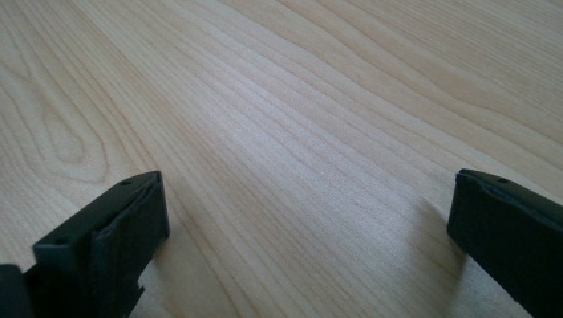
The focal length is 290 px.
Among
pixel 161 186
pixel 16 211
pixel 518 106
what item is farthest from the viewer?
pixel 518 106

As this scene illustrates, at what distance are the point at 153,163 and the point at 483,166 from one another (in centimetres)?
12.2

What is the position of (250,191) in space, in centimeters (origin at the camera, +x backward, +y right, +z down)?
(-10.2, -1.1, 1.2)

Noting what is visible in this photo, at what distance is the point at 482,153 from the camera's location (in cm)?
10.8

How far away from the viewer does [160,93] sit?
122 mm

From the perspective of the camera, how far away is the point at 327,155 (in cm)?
10.8

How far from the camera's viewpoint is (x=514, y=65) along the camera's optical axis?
12.9 centimetres

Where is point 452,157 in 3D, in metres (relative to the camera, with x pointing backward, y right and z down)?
(-0.108, 0.064, -0.001)

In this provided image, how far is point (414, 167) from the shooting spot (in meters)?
0.106

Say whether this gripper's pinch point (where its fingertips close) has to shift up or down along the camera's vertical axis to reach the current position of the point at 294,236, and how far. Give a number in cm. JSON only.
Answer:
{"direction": "down", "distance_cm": 1.9}

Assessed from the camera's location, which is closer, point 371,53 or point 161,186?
point 161,186

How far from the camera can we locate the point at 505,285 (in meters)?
0.066

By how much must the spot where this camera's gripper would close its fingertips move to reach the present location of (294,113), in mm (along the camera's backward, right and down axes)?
(-5, -4, -25)

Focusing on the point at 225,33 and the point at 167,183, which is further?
the point at 225,33

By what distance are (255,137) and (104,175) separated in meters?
0.057

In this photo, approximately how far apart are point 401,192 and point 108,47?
0.469 feet

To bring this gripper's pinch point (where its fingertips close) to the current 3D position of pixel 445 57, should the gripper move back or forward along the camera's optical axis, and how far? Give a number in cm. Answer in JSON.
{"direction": "forward", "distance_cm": 1.9}

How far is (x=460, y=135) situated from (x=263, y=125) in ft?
0.252

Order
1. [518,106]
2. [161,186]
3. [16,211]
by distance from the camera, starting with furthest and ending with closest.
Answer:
[518,106], [16,211], [161,186]

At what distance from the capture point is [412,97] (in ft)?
0.396

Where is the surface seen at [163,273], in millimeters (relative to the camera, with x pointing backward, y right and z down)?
(-90, -37, 36)

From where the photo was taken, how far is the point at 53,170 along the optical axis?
0.346 feet

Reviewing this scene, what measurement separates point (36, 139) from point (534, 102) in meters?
0.201

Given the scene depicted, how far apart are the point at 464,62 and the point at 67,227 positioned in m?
0.155

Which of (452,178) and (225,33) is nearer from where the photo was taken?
(452,178)

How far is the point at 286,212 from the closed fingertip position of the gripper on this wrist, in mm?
20

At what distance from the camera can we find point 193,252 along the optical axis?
9.3 cm
